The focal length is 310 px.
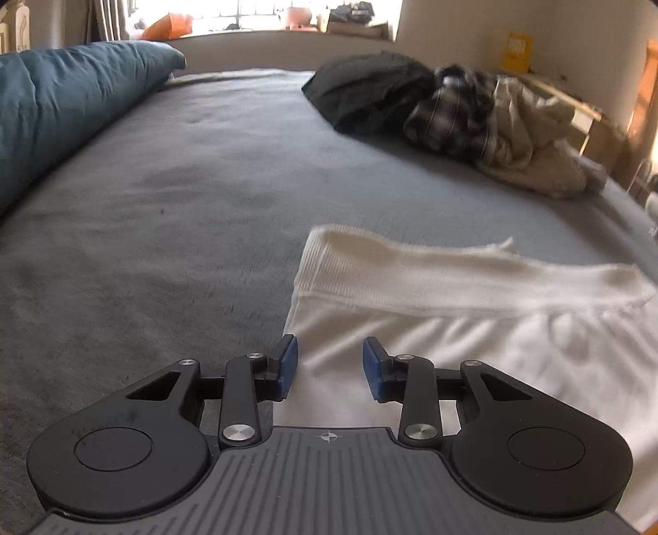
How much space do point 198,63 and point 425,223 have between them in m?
1.47

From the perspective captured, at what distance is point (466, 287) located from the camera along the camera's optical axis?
0.22 meters

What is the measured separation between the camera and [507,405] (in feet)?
0.22

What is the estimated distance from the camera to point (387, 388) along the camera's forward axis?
10.1cm

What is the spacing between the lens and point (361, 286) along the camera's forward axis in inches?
7.96

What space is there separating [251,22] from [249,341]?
6.749ft

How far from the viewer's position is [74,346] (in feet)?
0.52

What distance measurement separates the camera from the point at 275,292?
0.21 metres

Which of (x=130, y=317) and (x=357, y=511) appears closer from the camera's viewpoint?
(x=357, y=511)

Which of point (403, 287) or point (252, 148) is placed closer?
point (403, 287)

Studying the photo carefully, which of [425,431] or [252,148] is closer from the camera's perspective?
[425,431]

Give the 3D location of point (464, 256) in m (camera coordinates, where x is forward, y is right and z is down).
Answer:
(0.234, 0.106, -0.016)

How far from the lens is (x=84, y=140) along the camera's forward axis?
364 mm

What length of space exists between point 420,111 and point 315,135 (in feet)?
0.49

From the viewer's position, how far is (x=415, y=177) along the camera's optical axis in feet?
1.14

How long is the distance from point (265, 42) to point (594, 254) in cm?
154.6

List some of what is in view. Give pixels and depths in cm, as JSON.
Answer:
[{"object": "white garment", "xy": [473, 329], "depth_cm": 19.1}, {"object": "black garment", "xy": [370, 91], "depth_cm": 39.5}, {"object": "grey bed", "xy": [185, 185], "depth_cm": 29.5}]

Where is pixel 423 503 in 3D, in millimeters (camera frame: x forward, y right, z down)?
(44, 17, 41)
